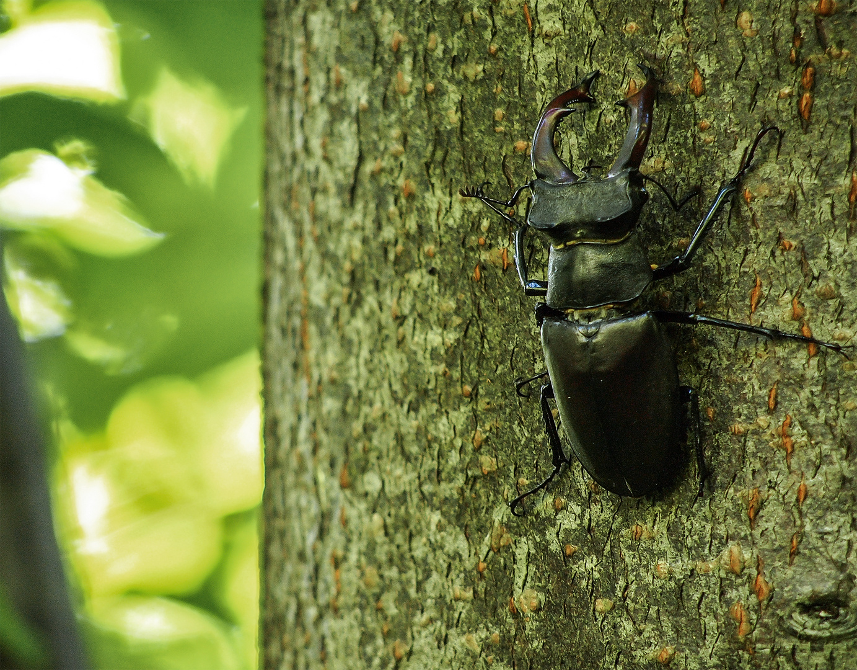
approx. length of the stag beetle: 64 mm
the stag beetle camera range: 150 mm
